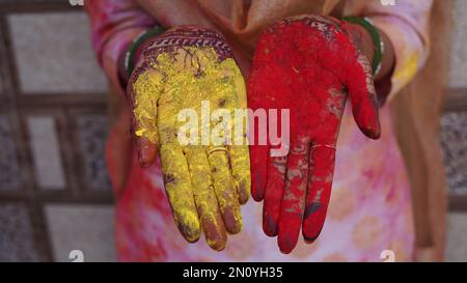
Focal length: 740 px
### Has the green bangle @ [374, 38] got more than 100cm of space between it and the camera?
No.

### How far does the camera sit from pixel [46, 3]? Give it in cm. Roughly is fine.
74

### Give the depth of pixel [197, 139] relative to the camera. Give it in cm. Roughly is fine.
51

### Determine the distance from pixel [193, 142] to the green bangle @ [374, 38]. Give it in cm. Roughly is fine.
16

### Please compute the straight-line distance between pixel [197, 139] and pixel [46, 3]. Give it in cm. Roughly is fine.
31

